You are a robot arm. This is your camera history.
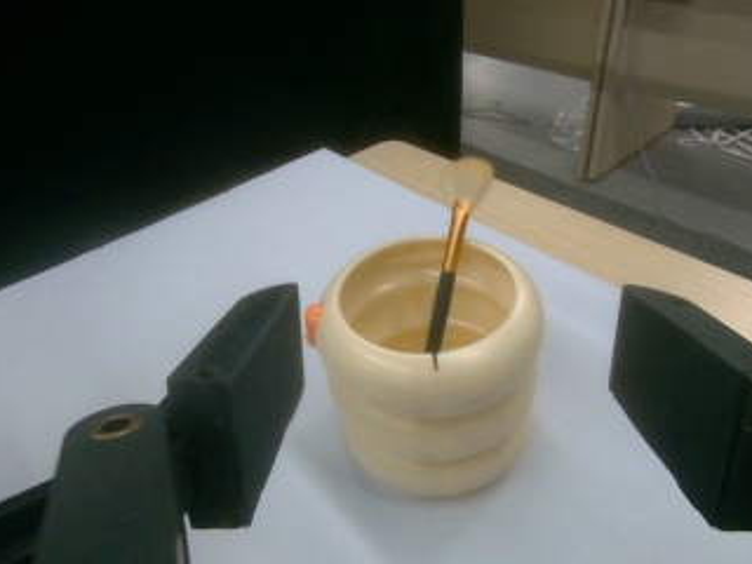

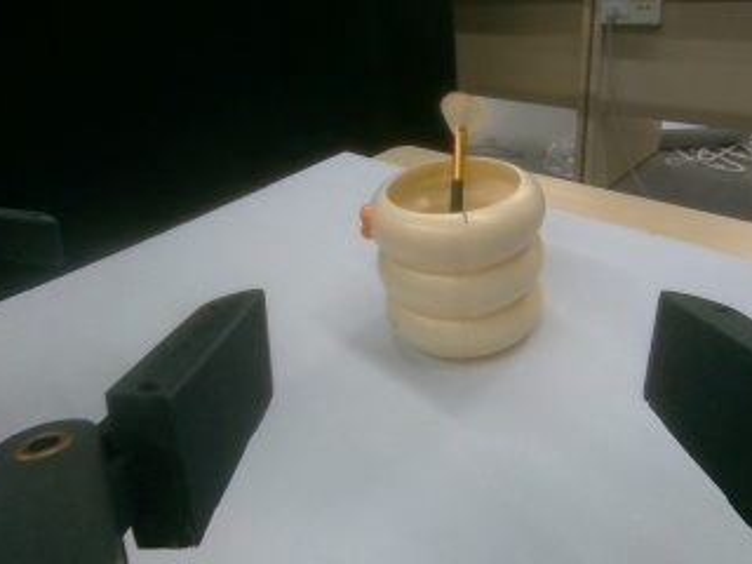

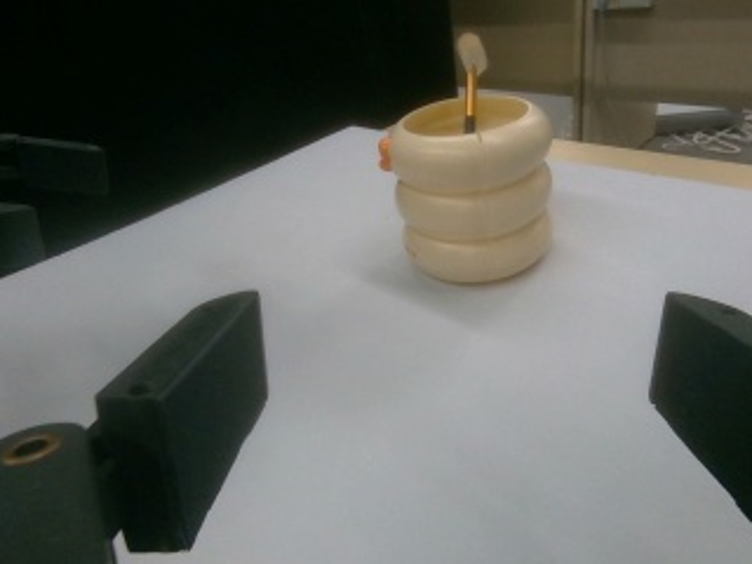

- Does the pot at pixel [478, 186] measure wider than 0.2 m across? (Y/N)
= N
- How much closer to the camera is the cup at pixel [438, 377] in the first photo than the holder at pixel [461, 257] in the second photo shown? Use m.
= 0.076
